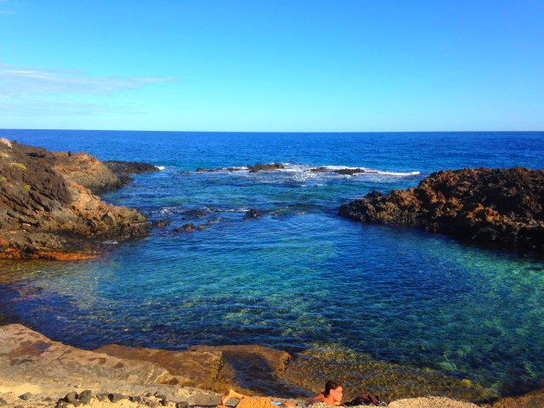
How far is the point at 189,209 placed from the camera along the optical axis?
109 ft

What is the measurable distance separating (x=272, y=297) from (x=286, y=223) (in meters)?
13.0

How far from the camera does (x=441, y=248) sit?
22.9m

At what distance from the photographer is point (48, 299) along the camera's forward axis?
1544 cm

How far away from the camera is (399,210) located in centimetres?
2975

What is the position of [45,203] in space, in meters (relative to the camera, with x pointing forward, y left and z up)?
(24.25, 13.98, 0.03)

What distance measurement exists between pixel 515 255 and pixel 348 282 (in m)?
10.5

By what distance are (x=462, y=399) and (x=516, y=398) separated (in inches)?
53.4

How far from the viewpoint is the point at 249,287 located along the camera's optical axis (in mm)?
16969

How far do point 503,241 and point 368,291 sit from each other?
11.6 meters

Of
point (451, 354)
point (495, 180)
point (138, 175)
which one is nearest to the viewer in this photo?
point (451, 354)

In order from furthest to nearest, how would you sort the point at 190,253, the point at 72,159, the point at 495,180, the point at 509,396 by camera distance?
1. the point at 72,159
2. the point at 495,180
3. the point at 190,253
4. the point at 509,396

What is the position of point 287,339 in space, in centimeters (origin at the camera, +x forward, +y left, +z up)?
(1277, -51, -440)

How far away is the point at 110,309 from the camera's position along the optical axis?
1466cm

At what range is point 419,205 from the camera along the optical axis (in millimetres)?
29984

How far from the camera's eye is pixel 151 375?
10211mm

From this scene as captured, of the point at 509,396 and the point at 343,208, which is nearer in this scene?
the point at 509,396

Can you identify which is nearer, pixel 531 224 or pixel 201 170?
pixel 531 224

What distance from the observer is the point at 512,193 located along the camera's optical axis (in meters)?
26.0

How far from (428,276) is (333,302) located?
5.71 m

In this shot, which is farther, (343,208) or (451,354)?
(343,208)

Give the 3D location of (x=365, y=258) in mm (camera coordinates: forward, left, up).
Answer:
(21047, -5030, -2936)

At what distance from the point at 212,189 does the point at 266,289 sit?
28715 mm
